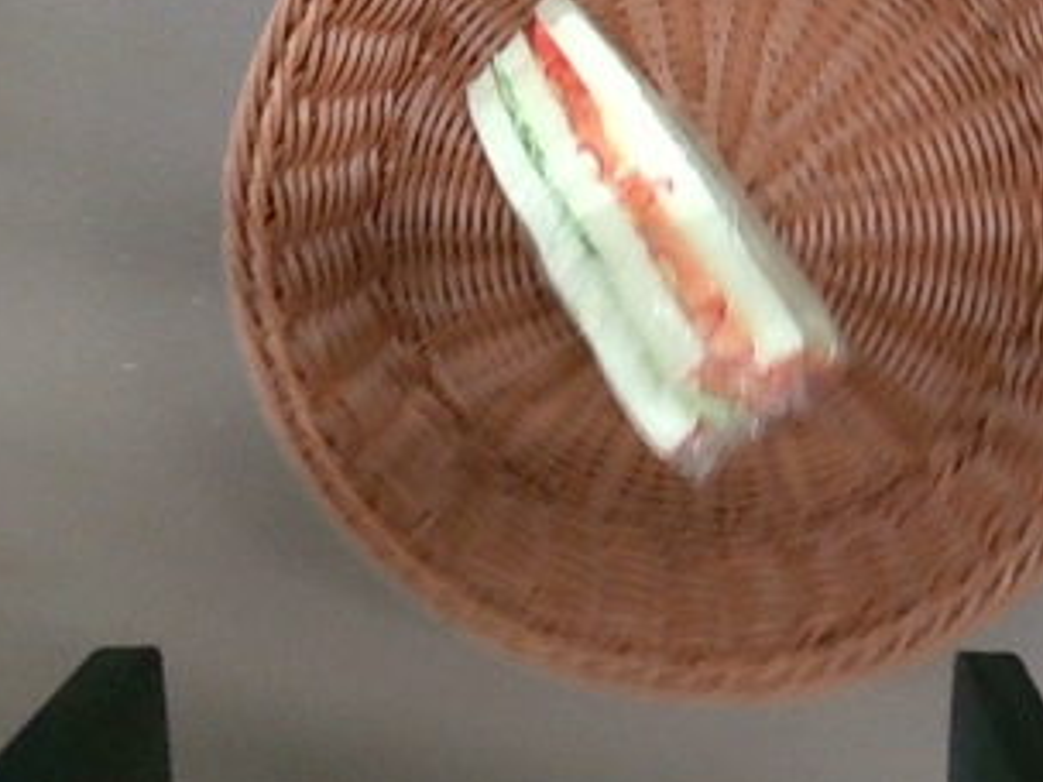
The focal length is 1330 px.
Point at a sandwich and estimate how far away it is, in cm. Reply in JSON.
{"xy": [643, 265], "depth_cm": 34.8}
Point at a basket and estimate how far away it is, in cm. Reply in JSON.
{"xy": [1003, 162], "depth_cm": 42.9}
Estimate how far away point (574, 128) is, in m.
0.380
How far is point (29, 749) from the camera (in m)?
0.123
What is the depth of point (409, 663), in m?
0.482
